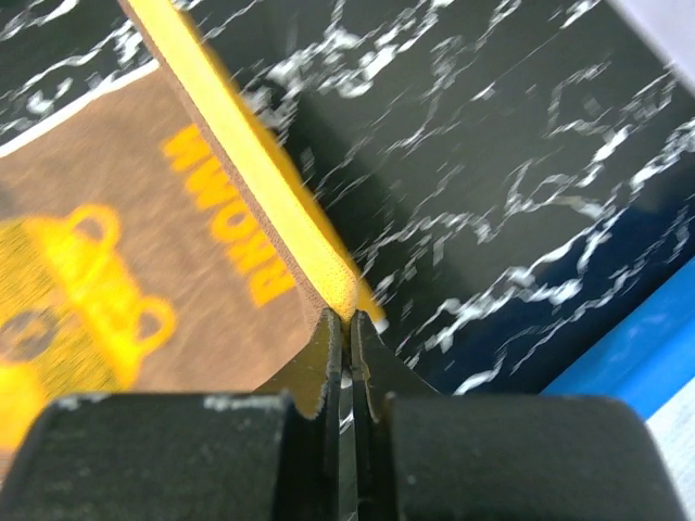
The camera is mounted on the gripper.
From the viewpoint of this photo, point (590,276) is 30.8 centimetres away.
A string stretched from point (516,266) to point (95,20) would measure 36.3 centimetres.
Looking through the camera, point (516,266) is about 30.7 centimetres away.
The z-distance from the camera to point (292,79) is 31.6 centimetres.
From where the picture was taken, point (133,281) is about 29.6 centimetres away.
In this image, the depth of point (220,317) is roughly 29.6 centimetres.
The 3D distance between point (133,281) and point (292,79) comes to 18.6 centimetres.
